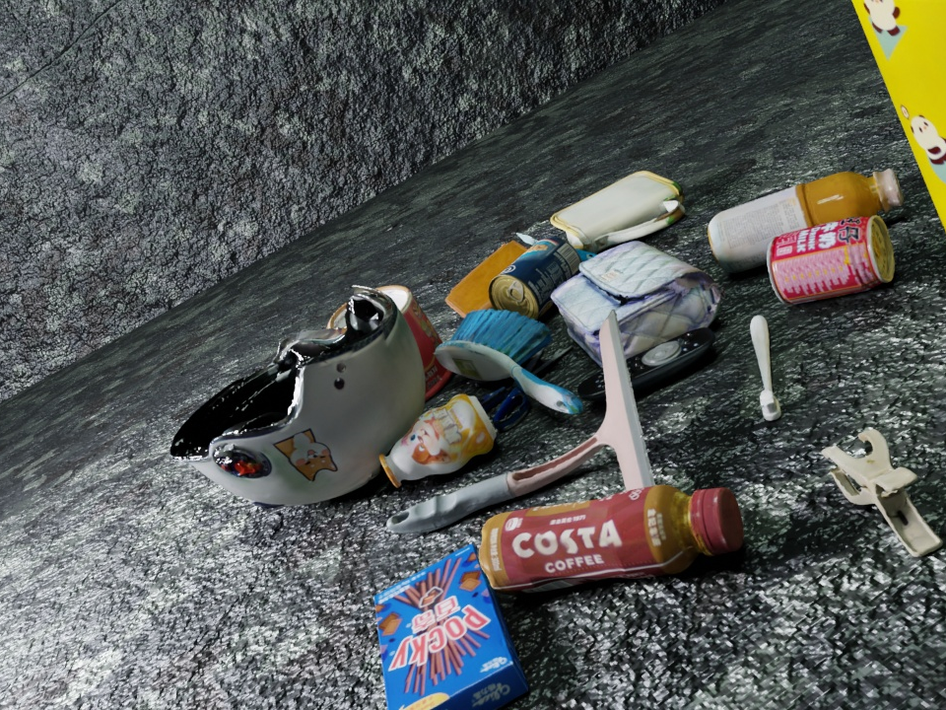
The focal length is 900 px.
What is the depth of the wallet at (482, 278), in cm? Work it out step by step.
Endpoints: (455, 312), (526, 247)
Actual span ≈ 13.3 cm
Span in pixels = sqrt((526 - 455)^2 + (312 - 247)^2) = 96 px
Distance from the camera = focal length * actual span / span in pixels = 900 * 13.3 / 96 = 124.7 cm
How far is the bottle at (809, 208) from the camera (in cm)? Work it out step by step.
Endpoints: (710, 249), (898, 183)
Actual span ≈ 20.4 cm
Span in pixels = sqrt((898 - 710)^2 + (249 - 183)^2) = 199 px
Distance from the camera = focal length * actual span / span in pixels = 900 * 20.4 / 199 = 92.3 cm
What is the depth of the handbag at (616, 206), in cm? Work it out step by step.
Endpoints: (568, 241), (678, 185)
Actual span ≈ 16.7 cm
Span in pixels = sqrt((678 - 568)^2 + (241 - 185)^2) = 123 px
Distance from the camera = focal length * actual span / span in pixels = 900 * 16.7 / 123 = 122.2 cm
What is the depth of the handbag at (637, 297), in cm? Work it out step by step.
Endpoints: (569, 334), (712, 278)
Actual span ≈ 16.0 cm
Span in pixels = sqrt((712 - 569)^2 + (334 - 278)^2) = 154 px
Distance from the camera = focal length * actual span / span in pixels = 900 * 16.0 / 154 = 93.5 cm
